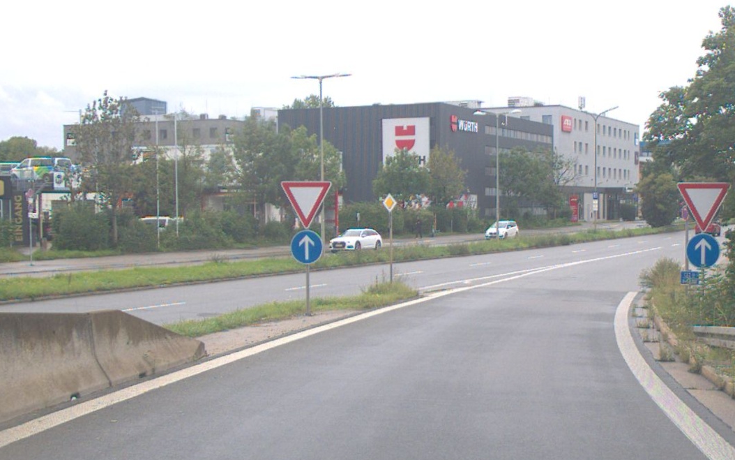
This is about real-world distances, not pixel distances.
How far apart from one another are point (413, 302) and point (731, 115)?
1005 centimetres

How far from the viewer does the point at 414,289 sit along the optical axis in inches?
1343

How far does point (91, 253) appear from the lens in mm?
62962

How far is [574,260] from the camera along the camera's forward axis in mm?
58250

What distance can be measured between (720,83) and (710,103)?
3.96 ft

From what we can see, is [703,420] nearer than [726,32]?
Yes

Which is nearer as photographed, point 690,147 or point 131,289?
point 690,147

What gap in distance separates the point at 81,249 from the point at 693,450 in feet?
189

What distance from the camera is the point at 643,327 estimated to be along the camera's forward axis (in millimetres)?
23327

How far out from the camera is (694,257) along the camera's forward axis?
24.5 m

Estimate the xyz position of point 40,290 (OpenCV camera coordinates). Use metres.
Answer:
(-9.54, 1.71, 33.75)

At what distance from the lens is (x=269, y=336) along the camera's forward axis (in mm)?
20302

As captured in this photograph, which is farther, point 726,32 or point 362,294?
point 362,294

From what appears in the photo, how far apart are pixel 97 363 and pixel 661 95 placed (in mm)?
17625

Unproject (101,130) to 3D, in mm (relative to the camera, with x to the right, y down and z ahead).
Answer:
(-15627, -5538, 68162)

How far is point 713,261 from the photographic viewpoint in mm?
24421

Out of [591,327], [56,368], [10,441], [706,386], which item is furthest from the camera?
[591,327]

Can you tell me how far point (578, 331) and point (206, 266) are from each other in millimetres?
26247

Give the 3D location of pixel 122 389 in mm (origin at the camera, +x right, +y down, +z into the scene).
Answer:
(-2679, 1666, 12569)

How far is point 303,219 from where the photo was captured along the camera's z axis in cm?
2629

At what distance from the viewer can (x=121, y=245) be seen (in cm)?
6576

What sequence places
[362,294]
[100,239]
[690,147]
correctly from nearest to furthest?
[690,147], [362,294], [100,239]

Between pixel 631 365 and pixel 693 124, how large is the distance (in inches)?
412
